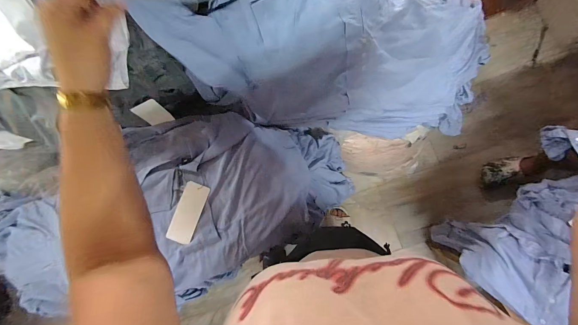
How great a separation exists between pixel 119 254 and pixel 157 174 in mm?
267

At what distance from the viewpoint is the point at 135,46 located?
0.45 meters

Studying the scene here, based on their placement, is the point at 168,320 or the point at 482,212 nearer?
the point at 168,320

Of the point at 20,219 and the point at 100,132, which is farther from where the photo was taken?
the point at 20,219

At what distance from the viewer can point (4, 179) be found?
25.54 inches

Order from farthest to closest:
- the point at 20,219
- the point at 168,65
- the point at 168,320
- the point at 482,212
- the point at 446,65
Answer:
the point at 482,212 → the point at 446,65 → the point at 20,219 → the point at 168,65 → the point at 168,320

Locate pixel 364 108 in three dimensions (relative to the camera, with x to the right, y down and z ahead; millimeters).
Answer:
(187, -134, 659)

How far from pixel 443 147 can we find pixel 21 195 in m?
1.53

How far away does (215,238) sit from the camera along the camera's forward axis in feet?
1.78

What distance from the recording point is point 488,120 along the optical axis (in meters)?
1.27

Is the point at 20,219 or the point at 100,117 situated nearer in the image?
the point at 100,117

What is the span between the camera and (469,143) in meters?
1.27

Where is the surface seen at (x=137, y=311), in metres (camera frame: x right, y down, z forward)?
(-0.138, 0.136, 0.249)

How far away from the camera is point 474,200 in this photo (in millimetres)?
1235

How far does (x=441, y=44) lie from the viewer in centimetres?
67.0

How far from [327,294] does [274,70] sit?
469 mm

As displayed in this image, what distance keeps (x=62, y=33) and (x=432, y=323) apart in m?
0.42

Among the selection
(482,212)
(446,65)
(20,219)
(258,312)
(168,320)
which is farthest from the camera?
(482,212)

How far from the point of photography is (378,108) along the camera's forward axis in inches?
26.55

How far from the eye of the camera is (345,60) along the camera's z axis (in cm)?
61.5

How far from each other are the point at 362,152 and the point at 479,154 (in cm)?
71.9

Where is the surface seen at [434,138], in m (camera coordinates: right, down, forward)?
(0.690, -0.116, 1.261)

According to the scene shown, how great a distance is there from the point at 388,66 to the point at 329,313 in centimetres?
58.7
